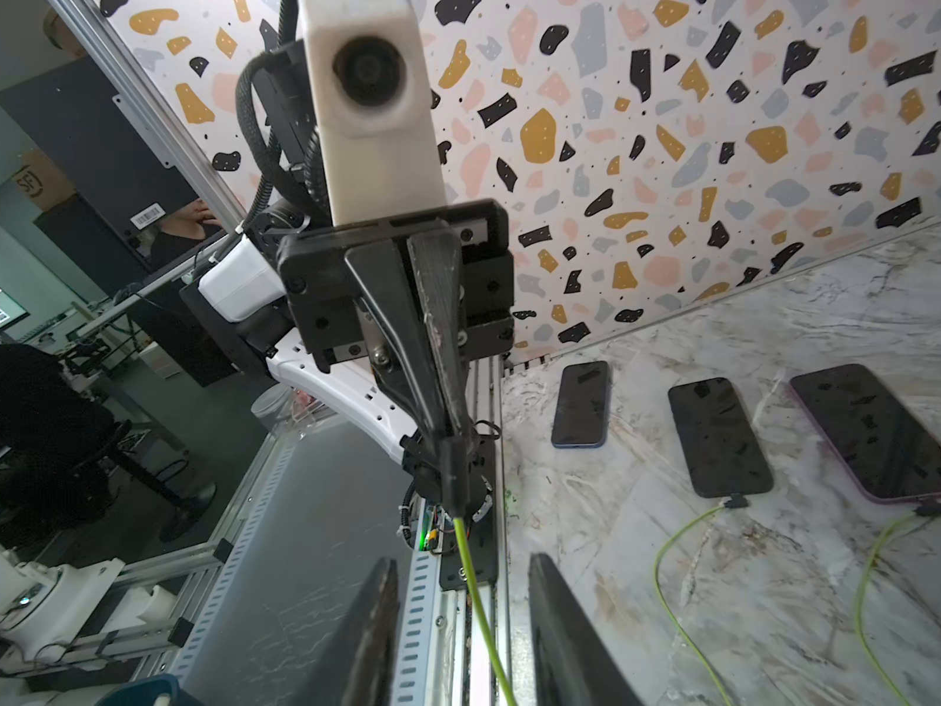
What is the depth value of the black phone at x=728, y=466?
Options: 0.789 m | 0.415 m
0.415 m

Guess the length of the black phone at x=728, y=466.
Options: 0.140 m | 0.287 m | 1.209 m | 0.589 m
0.140 m

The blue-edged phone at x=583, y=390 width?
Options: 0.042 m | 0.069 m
0.069 m

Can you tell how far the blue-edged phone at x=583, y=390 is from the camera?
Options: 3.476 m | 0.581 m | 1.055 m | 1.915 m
0.581 m

